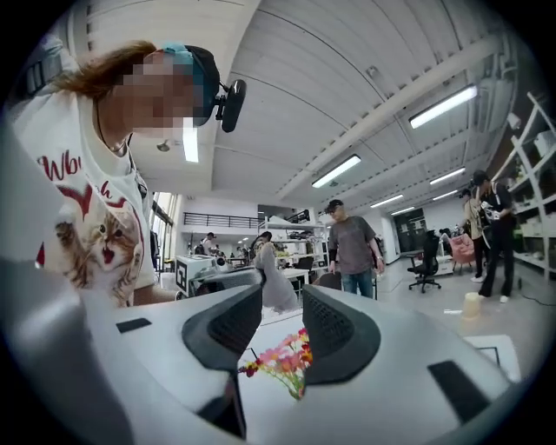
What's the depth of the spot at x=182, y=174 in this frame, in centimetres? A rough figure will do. About 260 centimetres.
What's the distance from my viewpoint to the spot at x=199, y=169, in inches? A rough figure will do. Looks like 101 inches.
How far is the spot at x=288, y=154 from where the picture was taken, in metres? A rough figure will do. About 2.42 metres from the camera.
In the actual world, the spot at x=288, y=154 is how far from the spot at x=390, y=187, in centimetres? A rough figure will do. Looks like 391 centimetres.
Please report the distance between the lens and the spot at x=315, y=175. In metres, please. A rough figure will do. It's about 3.11 metres away.
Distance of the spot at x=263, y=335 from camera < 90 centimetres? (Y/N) Y.
